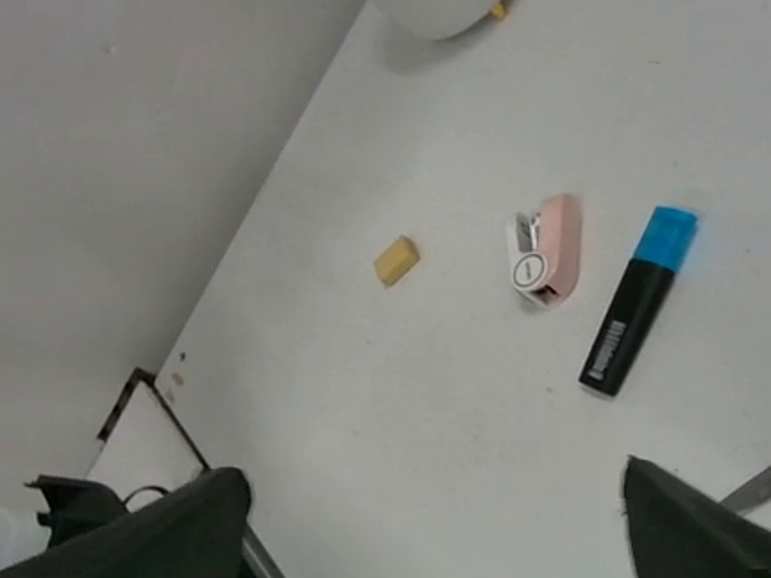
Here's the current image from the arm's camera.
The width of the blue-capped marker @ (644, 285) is 0.024 meters.
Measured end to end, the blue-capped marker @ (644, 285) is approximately 0.104 meters.
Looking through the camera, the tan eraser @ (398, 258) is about 0.521 meters away.
